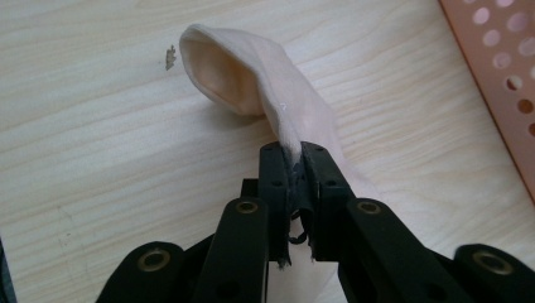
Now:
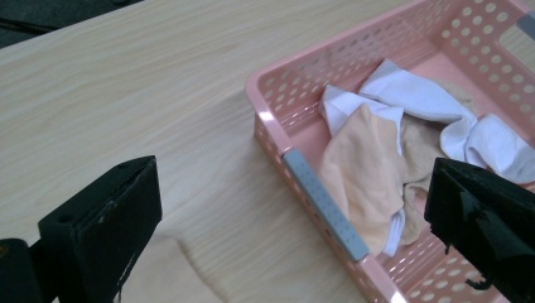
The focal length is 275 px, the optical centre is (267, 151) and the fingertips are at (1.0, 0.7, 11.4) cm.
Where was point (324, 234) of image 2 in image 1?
[508, 136]
